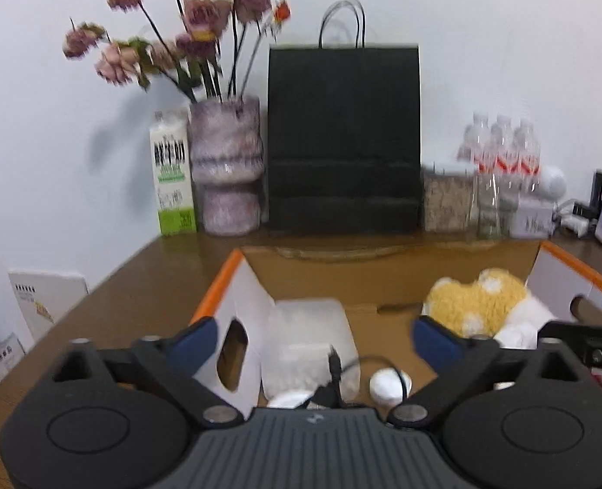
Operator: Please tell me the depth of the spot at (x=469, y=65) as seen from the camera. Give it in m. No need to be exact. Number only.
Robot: 0.53
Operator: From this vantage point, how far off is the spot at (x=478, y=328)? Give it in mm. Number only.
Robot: 226
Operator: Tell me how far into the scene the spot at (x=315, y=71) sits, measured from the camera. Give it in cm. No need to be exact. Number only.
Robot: 48
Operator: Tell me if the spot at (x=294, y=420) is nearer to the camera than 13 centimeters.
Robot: Yes
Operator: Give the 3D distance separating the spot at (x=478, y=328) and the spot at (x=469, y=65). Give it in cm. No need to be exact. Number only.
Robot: 58
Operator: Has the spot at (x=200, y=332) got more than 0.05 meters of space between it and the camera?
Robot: Yes
